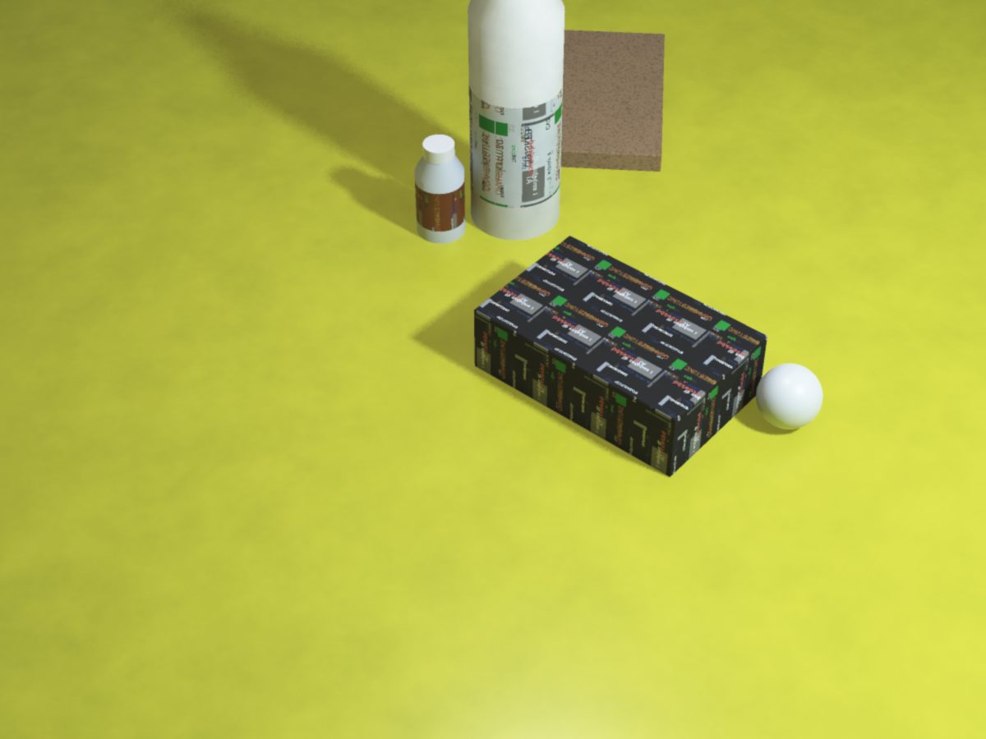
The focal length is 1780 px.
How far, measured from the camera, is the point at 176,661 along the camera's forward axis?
1.363 metres

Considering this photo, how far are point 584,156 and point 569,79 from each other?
0.133 meters

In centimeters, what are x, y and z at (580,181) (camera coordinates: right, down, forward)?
(8.9, -19.1, 180.6)

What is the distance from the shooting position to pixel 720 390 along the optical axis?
4.931 ft

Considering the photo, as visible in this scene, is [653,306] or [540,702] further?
[653,306]

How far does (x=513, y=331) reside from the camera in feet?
5.044

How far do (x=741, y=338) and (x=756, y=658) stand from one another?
11.74 inches

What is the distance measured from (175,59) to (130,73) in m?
0.054

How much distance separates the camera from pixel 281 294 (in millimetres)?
1679

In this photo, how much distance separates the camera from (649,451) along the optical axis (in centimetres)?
150.1

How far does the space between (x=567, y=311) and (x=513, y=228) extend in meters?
0.198

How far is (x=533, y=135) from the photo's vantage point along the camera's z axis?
1656 millimetres

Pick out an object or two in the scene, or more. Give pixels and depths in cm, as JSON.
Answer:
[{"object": "box", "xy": [619, 353], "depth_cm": 151.5}, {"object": "ball", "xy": [789, 396], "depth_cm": 150.5}]

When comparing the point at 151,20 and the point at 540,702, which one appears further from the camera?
the point at 151,20

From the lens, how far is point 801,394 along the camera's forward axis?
1505 millimetres

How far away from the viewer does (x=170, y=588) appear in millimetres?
1416

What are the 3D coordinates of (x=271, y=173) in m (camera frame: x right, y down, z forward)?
(-0.226, -0.200, 1.819)

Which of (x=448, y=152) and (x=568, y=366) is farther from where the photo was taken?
(x=448, y=152)
